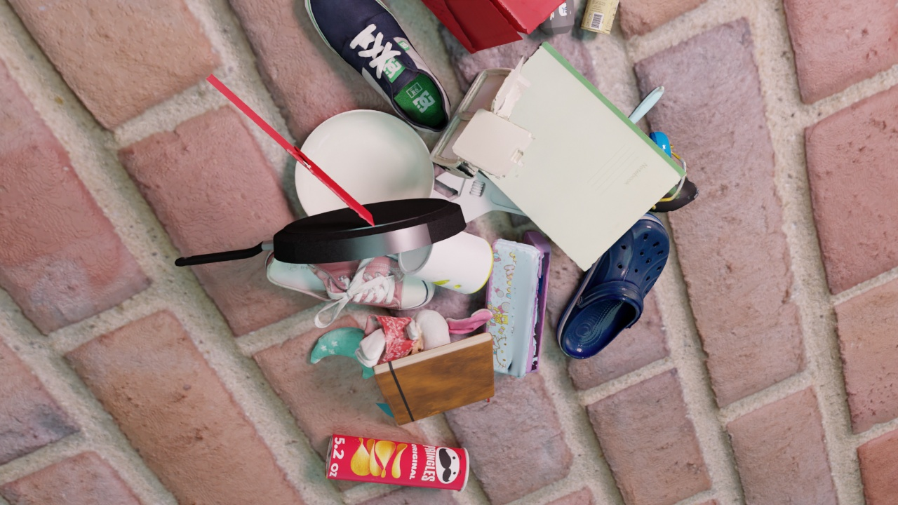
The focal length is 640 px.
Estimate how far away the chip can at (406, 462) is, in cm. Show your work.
Opposite edges: (327, 457), (469, 470)
Actual size across the line of sight: about 22.8 cm
Apparent size = sqrt((469 - 327)^2 + (470 - 457)^2) = 143 px
Depth = focal length * actual size / apparent size = 640 * 22.8 / 143 = 102.0 cm
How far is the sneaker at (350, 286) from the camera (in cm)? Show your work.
Opposite edges: (270, 281), (434, 285)
Actual size across the line of sight: about 22.6 cm
Apparent size = sqrt((434 - 270)^2 + (285 - 281)^2) = 164 px
Depth = focal length * actual size / apparent size = 640 * 22.6 / 164 = 88.2 cm
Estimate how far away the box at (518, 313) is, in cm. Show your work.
Opposite edges: (527, 231), (512, 376)
Actual size across the line of sight: about 21.3 cm
Apparent size = sqrt((527 - 512)^2 + (376 - 231)^2) = 146 px
Depth = focal length * actual size / apparent size = 640 * 21.3 / 146 = 93.4 cm
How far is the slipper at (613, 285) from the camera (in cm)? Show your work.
Opposite edges: (560, 347), (669, 238)
Actual size across the line of sight: about 23.1 cm
Apparent size = sqrt((669 - 560)^2 + (347 - 238)^2) = 154 px
Depth = focal length * actual size / apparent size = 640 * 23.1 / 154 = 96.0 cm
